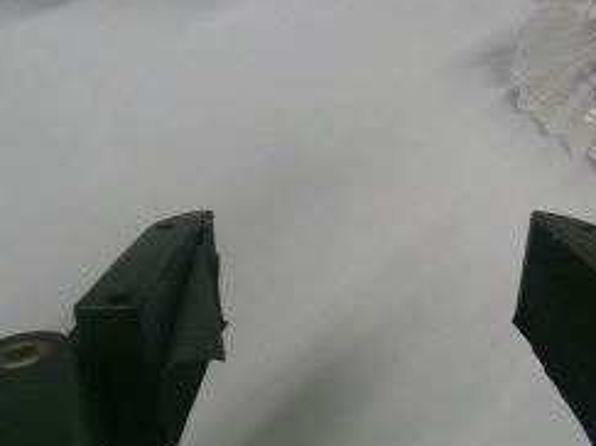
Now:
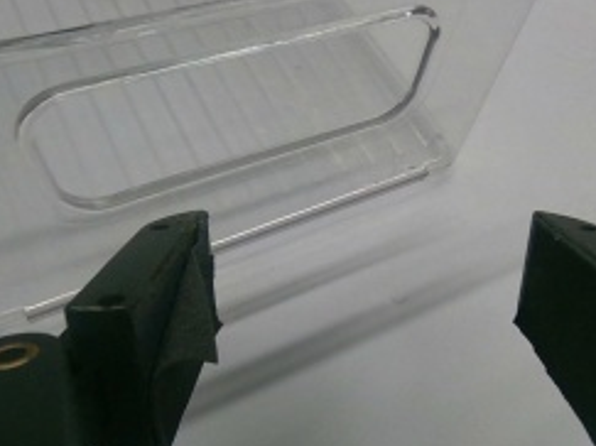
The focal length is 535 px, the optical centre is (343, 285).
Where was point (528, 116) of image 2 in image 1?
hidden
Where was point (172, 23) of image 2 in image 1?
out of view
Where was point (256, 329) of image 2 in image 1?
out of view
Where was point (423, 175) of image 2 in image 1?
out of view
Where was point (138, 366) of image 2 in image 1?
on the gripper
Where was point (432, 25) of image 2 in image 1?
out of view
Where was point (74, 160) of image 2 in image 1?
out of view
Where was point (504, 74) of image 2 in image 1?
hidden
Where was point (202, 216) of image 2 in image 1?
on the gripper
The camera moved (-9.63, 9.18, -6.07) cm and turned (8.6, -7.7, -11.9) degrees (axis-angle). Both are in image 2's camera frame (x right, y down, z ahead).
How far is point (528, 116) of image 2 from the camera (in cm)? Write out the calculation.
Same point in image 1: hidden, so can't triangulate
Depth ≈ 20.3 cm
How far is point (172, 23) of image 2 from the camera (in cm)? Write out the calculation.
Same point in image 1: out of view, so can't triangulate
Depth ≈ 8.3 cm
